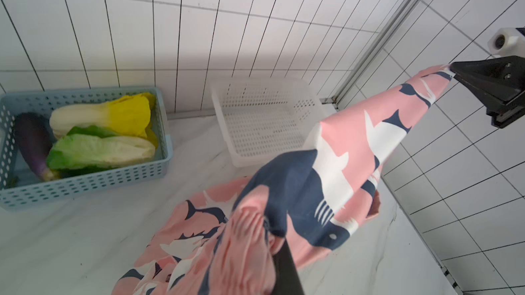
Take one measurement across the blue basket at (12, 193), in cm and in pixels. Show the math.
Actual size ≈ 21.1 cm
Edges: (65, 90), (71, 196)
Size in the image = √((71 − 65)² + (196 − 90)²) = 106 px
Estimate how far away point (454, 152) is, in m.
0.622
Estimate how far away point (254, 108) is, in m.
0.771
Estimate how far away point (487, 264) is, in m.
0.593
